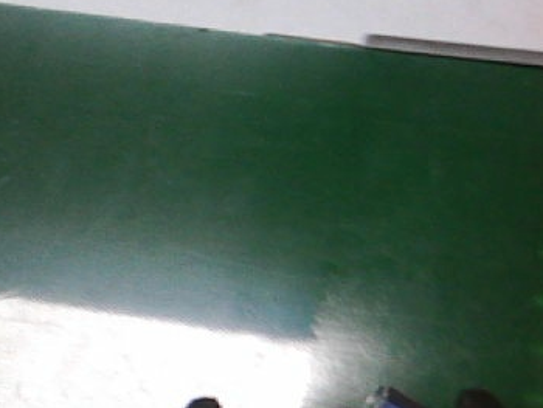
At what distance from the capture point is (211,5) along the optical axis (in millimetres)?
336

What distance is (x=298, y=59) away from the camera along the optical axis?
0.243 meters

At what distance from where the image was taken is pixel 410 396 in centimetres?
21.3

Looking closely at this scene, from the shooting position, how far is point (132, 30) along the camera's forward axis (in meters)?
0.252

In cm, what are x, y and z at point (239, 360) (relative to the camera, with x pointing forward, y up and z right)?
(22.2, -4.6, -0.9)

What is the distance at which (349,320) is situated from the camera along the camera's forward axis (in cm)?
22.1

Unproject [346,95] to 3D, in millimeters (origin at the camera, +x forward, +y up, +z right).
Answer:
(238, 34, 23)

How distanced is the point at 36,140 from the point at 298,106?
0.269 feet

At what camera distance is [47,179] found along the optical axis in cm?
24.3

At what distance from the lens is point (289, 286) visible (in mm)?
225

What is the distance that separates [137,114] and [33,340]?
0.075 meters

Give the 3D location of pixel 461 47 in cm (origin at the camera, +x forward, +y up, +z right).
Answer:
(23.8, 4.9, 5.9)

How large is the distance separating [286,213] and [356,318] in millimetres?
38

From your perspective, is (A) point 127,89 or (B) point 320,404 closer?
(B) point 320,404

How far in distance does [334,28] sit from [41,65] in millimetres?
126

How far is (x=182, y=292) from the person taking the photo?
22.9 centimetres

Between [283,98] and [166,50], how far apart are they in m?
0.041

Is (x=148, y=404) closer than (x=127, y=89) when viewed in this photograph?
Yes

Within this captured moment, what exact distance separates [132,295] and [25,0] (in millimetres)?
176

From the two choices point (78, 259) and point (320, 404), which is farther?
point (78, 259)

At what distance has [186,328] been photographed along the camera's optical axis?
226 mm
